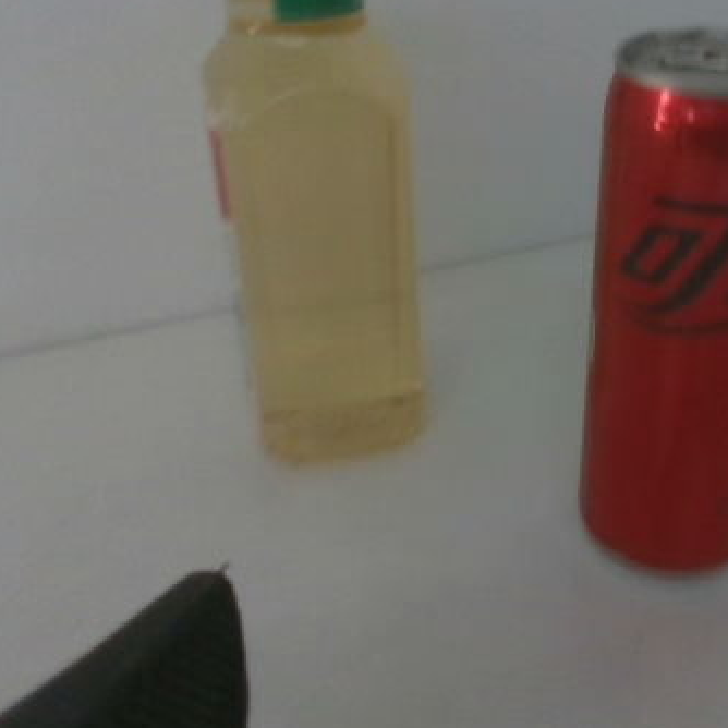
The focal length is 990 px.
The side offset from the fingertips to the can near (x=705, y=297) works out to 46 mm right.
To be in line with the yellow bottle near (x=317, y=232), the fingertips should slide 62 mm left.
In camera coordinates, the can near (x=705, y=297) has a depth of 249 mm.
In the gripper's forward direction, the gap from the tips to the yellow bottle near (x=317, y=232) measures 199 mm.
